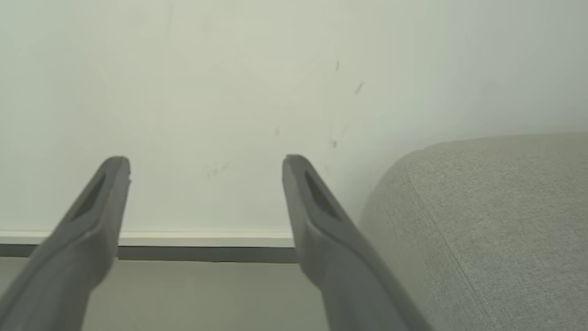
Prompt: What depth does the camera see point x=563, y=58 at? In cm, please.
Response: The camera is 56.6 cm from point x=563, y=58.

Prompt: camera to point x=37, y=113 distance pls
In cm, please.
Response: Depth: 57.4 cm.

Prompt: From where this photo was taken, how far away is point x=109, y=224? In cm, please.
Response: Roughly 8.5 cm.

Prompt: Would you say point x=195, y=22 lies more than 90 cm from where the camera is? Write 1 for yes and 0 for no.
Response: 0

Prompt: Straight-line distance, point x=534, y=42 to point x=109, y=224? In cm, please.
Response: Estimated: 61.2 cm.

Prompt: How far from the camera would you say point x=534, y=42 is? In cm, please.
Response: It's about 55.4 cm away.

